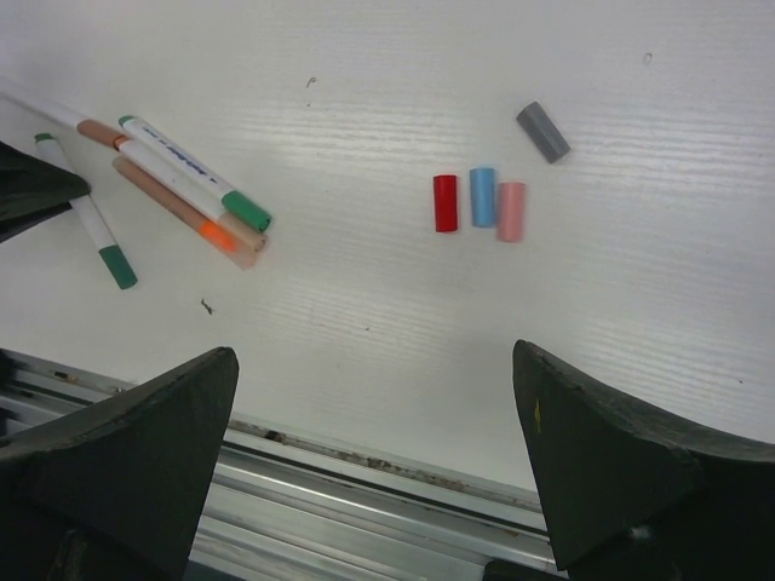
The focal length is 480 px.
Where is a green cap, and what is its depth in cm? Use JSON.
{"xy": [114, 259], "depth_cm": 33.0}
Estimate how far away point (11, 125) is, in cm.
34.3
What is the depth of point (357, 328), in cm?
29.3
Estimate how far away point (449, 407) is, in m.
0.285
